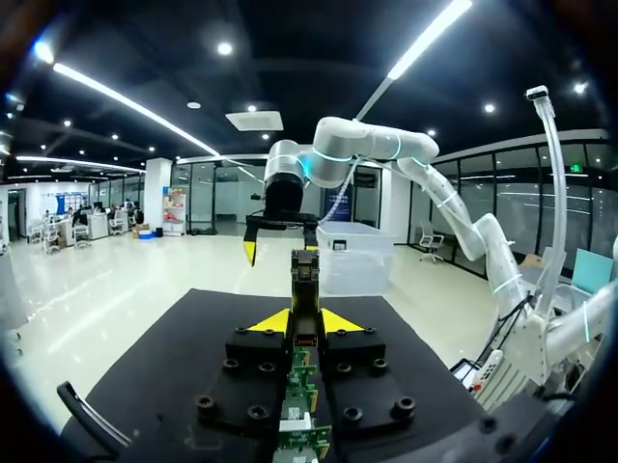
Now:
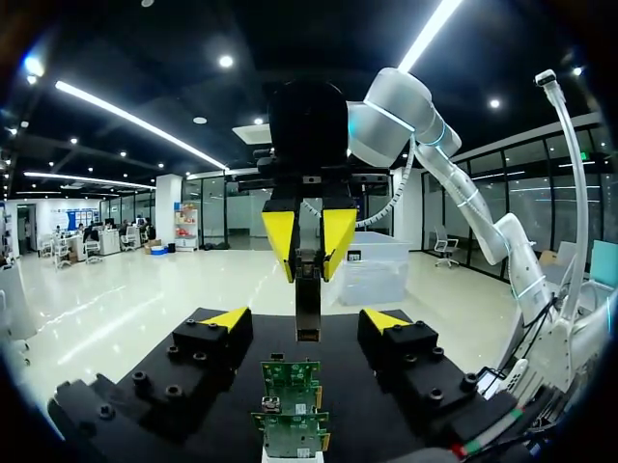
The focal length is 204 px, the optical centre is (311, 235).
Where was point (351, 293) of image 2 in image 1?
[336, 282]
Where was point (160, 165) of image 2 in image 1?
[151, 148]
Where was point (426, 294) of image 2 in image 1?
[409, 287]
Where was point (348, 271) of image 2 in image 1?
[333, 260]
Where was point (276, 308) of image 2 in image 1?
[262, 294]
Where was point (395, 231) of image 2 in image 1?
[381, 224]
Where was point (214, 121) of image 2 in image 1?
[208, 106]
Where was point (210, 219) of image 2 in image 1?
[198, 204]
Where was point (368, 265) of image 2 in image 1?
[353, 255]
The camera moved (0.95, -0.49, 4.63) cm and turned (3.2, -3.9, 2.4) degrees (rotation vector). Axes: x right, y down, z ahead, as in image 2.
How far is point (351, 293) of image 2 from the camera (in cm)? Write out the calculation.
Same point in image 1: (336, 282)
Lens distortion: small
Without the rotation = (336, 282) rotated by (-3.2, 3.9, -2.4) degrees = (353, 293)
Disparity in x = 353 - 351 = 2 px, too small to triangulate
Estimated depth: about 235.8 cm
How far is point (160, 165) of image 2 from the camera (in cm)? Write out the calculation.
Same point in image 1: (151, 148)
Lens distortion: too large to triangulate
Estimated depth: about 421.5 cm
